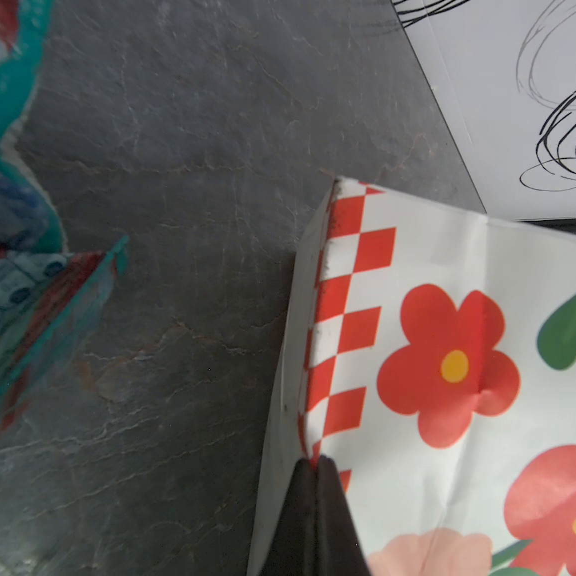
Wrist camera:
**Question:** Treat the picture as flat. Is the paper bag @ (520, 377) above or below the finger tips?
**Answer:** Above

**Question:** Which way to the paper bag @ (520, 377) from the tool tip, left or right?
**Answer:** Right

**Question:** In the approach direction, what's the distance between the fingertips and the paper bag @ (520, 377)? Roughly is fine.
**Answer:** 2 centimetres

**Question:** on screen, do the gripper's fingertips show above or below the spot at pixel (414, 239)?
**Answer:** Below

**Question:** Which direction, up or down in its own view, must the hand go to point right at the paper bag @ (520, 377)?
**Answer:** Up

